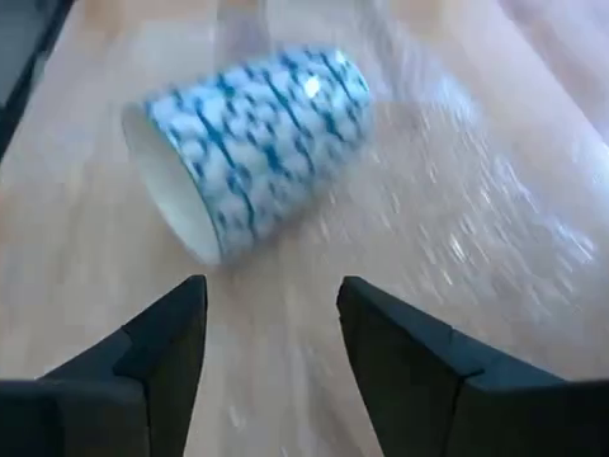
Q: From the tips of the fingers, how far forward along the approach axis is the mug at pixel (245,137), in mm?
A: 62
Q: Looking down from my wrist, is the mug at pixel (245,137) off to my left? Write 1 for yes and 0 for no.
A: 1
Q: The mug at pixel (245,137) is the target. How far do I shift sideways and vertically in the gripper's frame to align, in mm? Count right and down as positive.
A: [-11, -34]
